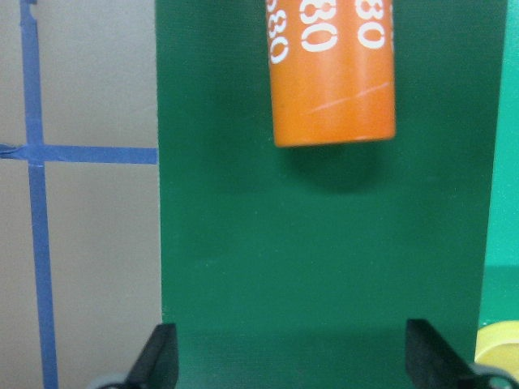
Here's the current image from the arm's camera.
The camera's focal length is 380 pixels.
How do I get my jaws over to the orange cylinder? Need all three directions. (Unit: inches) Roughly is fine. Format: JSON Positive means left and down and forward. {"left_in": 0, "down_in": -4, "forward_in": -1}
